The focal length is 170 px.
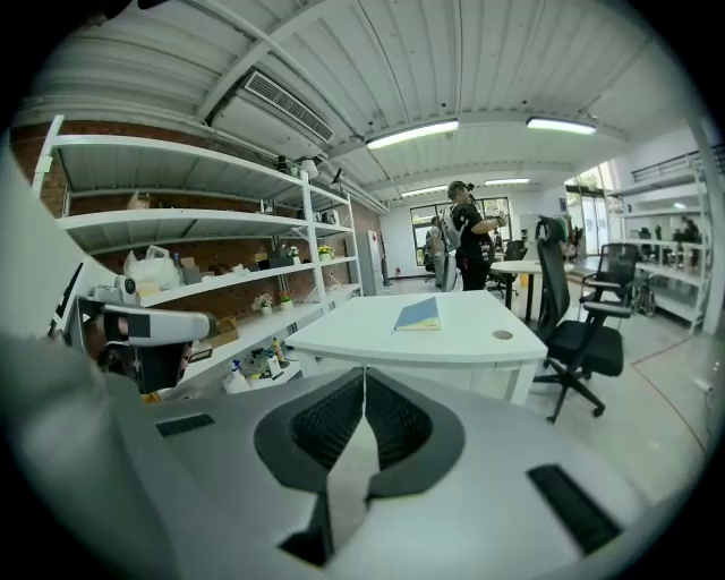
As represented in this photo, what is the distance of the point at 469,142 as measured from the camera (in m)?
2.275

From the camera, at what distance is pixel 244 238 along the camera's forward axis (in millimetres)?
1556

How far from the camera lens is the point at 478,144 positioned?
229.2 cm

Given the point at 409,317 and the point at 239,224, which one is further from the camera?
the point at 239,224

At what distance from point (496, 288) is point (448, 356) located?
3.495m

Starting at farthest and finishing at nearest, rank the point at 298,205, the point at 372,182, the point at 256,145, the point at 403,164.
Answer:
the point at 372,182 > the point at 403,164 > the point at 298,205 > the point at 256,145

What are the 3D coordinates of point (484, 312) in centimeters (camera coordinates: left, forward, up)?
(-44.5, 55.5, -9.9)

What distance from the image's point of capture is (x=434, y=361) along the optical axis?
1.302 feet

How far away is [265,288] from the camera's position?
1808 millimetres

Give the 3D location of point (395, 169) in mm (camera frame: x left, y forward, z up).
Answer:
(-725, 3434, 2644)

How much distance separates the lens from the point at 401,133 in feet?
5.467

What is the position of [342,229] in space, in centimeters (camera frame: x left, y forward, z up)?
(28.8, 223.0, 75.3)

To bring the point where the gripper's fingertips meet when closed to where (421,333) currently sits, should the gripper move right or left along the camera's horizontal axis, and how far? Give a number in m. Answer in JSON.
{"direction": "right", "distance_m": 0.185}

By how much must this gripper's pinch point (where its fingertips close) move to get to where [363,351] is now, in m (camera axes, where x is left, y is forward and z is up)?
(-0.004, 0.356, -0.134)

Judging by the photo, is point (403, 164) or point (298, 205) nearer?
point (298, 205)

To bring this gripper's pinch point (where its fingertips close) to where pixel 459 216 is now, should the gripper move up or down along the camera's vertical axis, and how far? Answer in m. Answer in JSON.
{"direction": "up", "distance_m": 0.699}

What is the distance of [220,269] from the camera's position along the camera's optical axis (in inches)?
41.10

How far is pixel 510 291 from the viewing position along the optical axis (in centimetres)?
159.6

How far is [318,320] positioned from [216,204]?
1.633 m

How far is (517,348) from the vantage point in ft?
1.042

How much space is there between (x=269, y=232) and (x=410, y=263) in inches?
184.86

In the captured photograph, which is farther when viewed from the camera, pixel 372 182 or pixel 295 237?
pixel 372 182

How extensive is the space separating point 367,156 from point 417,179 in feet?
5.099

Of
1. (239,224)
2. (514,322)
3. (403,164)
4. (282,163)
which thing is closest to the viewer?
(514,322)

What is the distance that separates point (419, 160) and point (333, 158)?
186.7cm

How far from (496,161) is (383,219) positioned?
372.3cm

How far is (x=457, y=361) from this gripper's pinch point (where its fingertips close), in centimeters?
37.2
